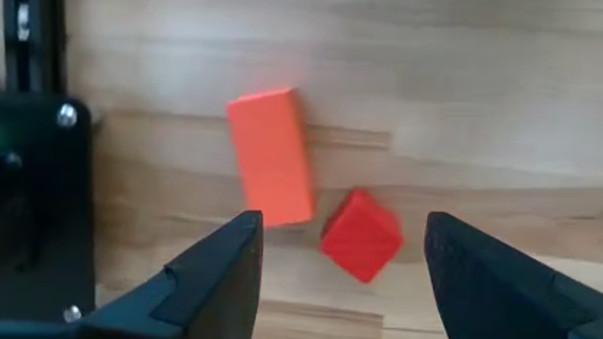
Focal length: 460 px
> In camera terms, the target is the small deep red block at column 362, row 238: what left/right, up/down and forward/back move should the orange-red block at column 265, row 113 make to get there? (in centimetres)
right 4.4cm, down 5.6cm, forward 1.4cm
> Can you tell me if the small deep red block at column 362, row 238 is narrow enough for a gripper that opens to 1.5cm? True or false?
false
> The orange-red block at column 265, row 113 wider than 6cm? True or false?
false
